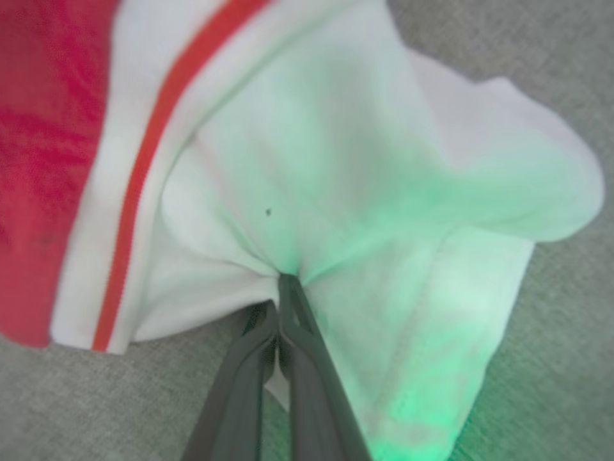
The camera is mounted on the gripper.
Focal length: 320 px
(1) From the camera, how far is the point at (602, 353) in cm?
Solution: 10.1 cm.
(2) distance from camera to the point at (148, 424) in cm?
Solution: 8.4 cm.
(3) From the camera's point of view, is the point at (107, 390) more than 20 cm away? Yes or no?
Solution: No.
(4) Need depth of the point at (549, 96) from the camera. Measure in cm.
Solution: 9.8 cm.
